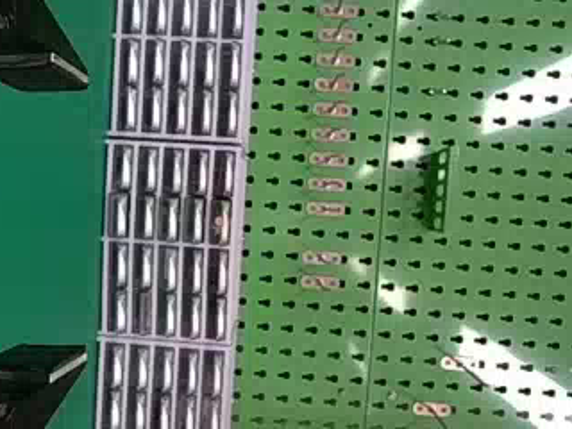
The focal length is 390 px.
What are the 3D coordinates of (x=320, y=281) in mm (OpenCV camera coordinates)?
(69, 136, 788)

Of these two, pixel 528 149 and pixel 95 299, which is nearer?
pixel 95 299

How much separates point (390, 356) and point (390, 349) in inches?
0.58

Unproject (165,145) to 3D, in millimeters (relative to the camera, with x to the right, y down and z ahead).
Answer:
(-198, -112, 623)

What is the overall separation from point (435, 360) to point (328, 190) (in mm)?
415

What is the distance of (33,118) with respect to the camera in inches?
18.68

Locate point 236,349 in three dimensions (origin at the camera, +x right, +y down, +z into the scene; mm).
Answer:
(-103, 280, 792)

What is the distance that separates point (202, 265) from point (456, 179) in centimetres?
52.9

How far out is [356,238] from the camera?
790 millimetres

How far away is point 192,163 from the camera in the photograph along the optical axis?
0.624 m

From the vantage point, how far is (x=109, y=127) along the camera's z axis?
2.060ft

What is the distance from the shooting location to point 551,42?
790 mm

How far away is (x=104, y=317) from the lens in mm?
631

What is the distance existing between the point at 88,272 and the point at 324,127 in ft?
1.671

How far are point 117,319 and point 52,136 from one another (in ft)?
1.010

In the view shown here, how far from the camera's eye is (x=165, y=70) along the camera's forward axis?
62.4cm

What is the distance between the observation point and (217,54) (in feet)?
2.050

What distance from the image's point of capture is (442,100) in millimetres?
788

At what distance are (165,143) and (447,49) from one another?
586 mm

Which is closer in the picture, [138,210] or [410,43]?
[138,210]
